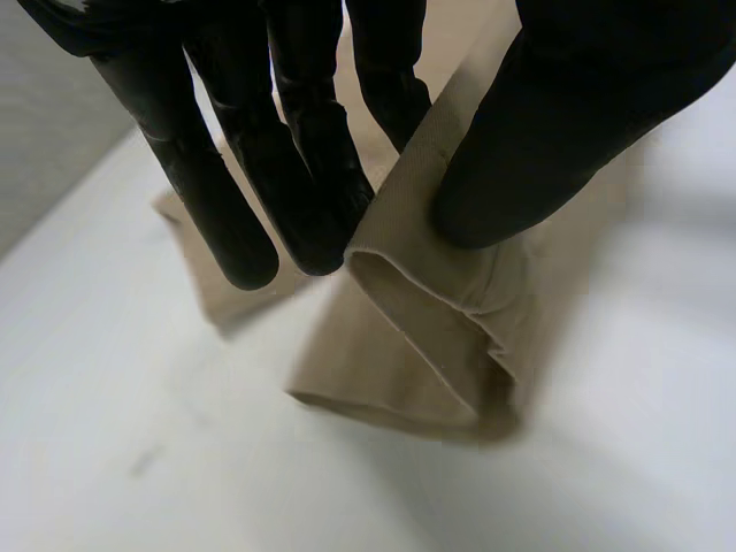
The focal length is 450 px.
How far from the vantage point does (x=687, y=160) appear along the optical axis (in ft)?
0.858

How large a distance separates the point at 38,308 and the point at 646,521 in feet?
2.045

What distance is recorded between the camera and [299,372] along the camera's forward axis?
30.1cm

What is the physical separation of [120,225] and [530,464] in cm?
54.7

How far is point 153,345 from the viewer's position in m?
0.388

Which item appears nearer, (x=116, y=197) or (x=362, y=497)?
(x=362, y=497)

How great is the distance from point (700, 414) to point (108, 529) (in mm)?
352

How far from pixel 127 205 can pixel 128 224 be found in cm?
5.2

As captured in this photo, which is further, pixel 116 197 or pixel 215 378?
pixel 116 197

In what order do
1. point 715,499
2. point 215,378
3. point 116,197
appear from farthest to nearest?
point 116,197
point 215,378
point 715,499

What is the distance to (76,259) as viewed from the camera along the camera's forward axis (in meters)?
0.567

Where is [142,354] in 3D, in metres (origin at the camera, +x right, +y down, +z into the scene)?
(-0.196, 0.065, 0.388)

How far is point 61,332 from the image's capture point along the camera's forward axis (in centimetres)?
47.5

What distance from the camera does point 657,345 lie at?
8.73 inches

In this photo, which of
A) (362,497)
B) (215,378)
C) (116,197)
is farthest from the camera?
(116,197)

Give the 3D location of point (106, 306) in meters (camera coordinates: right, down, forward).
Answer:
(-0.271, 0.027, 0.462)

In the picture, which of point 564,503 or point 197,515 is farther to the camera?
point 197,515

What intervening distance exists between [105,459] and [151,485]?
0.063m

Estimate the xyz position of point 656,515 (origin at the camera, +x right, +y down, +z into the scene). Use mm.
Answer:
(118, 97, 185)

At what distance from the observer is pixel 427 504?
0.222 meters

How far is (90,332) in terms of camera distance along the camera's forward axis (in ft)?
1.467

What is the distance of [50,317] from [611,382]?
56.1 cm

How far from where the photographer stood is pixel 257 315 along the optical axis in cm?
34.9
